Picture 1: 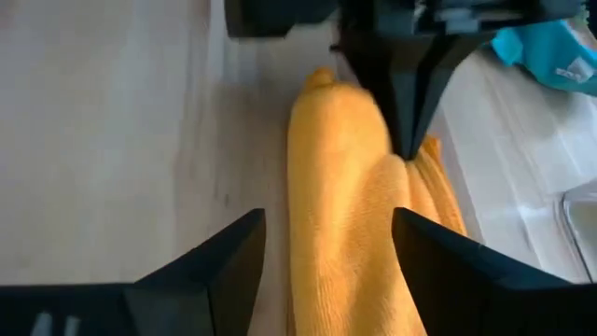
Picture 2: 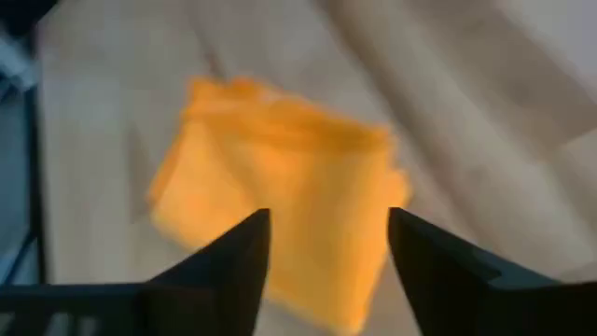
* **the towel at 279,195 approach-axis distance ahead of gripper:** 8.0 cm.
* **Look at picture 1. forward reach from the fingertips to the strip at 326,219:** 2.0 cm.
